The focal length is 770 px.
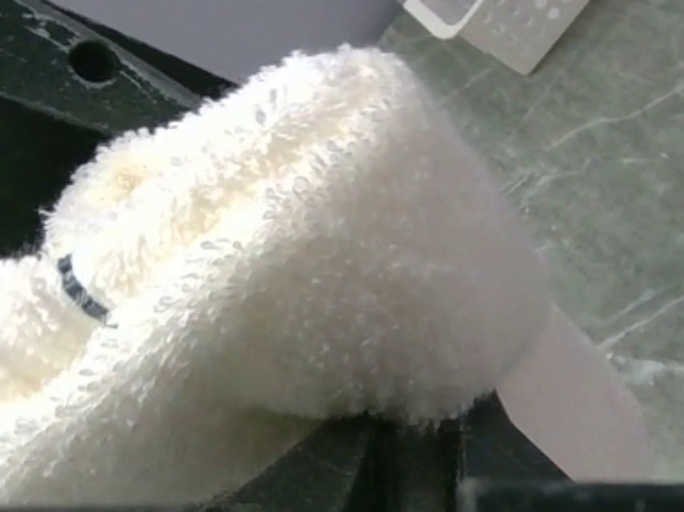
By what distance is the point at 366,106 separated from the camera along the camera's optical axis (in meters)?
0.101

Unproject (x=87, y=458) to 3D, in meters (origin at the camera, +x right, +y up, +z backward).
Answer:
(-0.032, -0.026, -0.102)

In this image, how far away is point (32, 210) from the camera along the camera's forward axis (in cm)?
17.1

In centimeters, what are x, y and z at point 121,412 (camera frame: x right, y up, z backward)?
(-2.7, -2.0, -10.1)

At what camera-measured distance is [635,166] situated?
1.483ft

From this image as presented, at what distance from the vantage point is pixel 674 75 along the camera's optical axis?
449 mm

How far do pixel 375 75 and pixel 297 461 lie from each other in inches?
2.03

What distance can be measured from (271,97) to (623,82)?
0.426 m

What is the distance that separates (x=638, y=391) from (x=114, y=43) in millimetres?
351

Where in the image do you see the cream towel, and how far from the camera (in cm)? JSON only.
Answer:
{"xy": [232, 267], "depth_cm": 9.6}

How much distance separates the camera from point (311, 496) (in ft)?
0.263

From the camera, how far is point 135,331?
10.1 centimetres

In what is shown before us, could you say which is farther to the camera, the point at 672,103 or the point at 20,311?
the point at 672,103

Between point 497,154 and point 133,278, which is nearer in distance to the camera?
point 133,278

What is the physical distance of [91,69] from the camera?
0.156 m

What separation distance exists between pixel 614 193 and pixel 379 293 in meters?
0.397

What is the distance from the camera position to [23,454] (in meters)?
0.103

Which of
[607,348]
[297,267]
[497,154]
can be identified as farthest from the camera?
[497,154]
